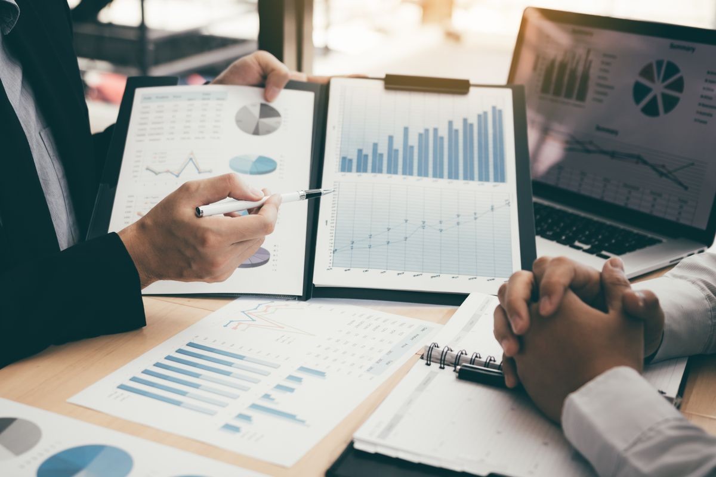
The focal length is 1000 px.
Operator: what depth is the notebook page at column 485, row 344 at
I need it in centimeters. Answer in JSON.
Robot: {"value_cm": 94.9}
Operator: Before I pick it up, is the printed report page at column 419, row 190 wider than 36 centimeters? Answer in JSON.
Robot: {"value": false}
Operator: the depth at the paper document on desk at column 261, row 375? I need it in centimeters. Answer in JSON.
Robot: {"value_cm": 89.8}
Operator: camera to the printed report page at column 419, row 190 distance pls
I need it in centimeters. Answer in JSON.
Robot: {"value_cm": 112.1}
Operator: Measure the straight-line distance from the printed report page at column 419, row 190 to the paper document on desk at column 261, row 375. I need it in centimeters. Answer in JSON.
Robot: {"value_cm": 32.4}
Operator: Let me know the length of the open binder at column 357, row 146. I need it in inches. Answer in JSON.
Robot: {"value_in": 18.6}
